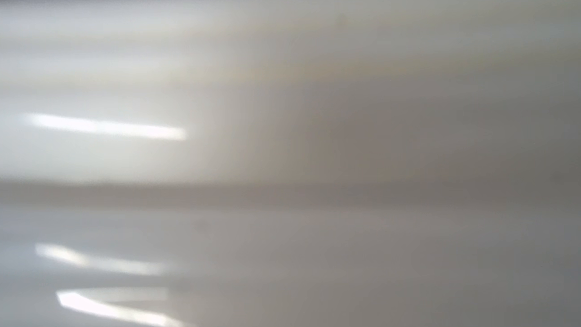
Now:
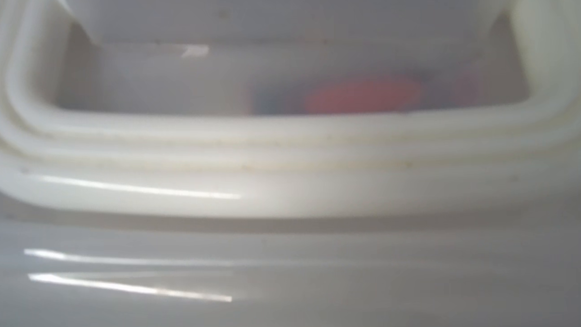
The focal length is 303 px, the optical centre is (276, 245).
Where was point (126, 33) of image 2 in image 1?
out of view
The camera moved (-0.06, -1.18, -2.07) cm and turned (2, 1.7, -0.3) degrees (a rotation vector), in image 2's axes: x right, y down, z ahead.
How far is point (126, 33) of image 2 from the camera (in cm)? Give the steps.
Match in image 1: out of view, so can't triangulate
Estimated depth ≈ 6.2 cm
